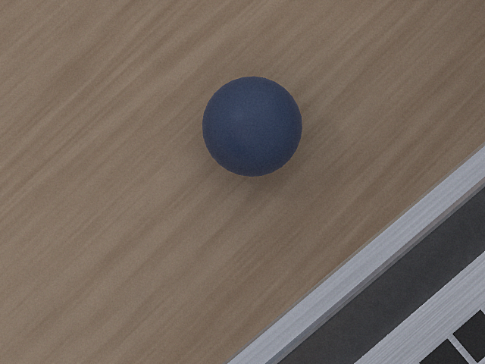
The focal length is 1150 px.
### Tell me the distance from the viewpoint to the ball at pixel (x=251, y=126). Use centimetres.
47.0 cm

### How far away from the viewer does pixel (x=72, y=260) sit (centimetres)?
50.2 cm

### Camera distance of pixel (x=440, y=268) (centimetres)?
40.4 cm

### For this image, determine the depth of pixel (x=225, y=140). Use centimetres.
47.4 cm

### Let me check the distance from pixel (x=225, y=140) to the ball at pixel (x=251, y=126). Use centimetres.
1.3 cm

